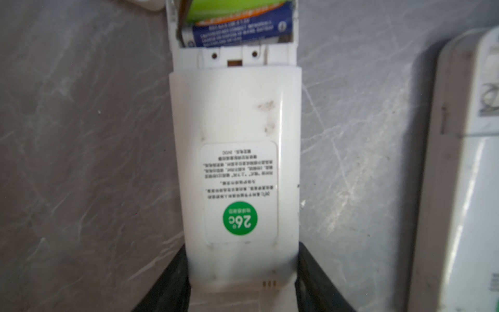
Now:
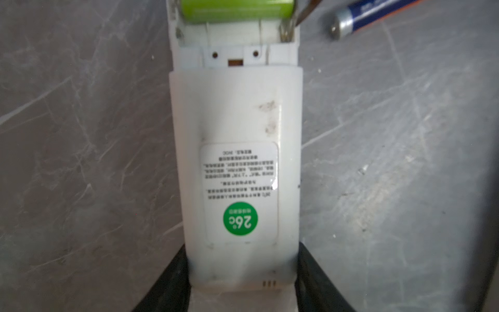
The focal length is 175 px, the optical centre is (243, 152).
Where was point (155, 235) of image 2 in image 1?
[118, 282]
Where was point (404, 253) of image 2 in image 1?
[344, 273]
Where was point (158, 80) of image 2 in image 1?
[106, 133]
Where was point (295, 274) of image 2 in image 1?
on the gripper
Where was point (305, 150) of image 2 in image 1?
hidden
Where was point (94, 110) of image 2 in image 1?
[42, 164]
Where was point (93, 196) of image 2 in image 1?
[49, 250]
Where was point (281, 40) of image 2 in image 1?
moved
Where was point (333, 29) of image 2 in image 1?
hidden
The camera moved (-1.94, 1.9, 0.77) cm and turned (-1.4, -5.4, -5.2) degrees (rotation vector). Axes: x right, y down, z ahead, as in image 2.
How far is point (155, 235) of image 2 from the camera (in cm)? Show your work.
Match in image 1: (118, 282)
Lens distortion: small, but non-square pixels can throw off triangulation
Depth by eye ≈ 12.1 cm
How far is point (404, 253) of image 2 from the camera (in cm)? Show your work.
Match in image 1: (344, 273)
Lens distortion: small, but non-square pixels can throw off triangulation
Depth by eye ≈ 8.4 cm
